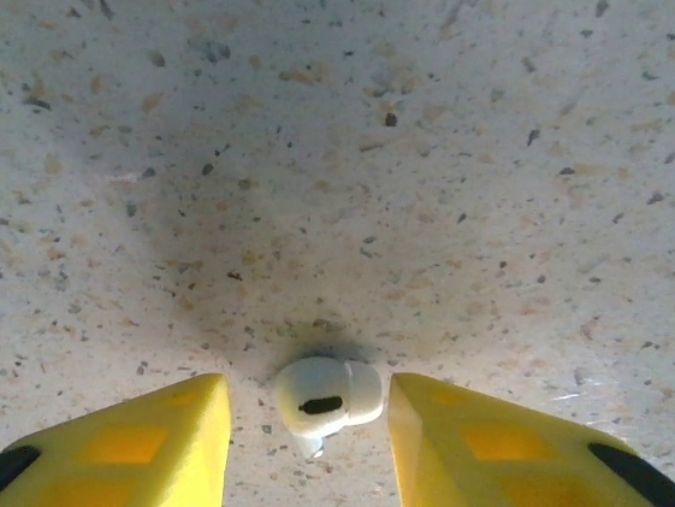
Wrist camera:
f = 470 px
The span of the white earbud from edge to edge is 0.021 metres.
